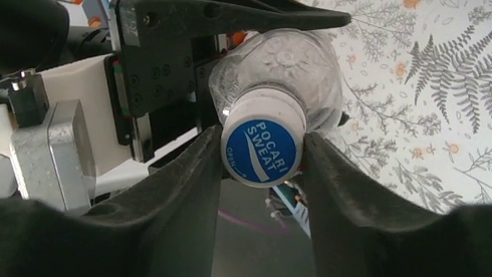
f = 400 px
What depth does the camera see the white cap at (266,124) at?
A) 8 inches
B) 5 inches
B
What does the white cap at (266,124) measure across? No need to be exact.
1 inch
